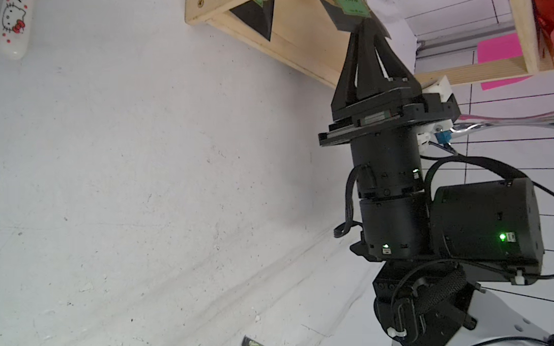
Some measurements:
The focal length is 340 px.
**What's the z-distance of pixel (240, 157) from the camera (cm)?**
35.2

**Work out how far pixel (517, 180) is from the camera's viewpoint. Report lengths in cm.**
29.8

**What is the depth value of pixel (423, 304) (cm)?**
29.9

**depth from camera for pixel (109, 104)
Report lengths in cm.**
23.3

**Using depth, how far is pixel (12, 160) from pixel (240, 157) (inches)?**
8.2

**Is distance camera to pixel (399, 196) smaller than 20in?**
Yes

